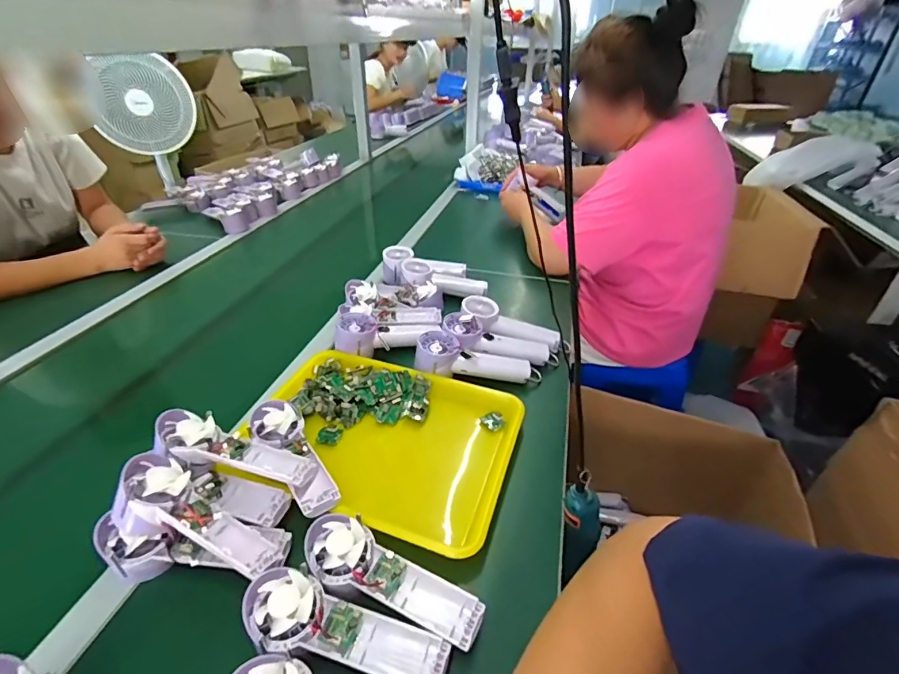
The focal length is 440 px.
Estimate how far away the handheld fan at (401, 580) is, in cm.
41.4
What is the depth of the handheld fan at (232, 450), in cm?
49.3
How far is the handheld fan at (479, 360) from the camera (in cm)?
68.7
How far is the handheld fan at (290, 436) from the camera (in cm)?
52.2
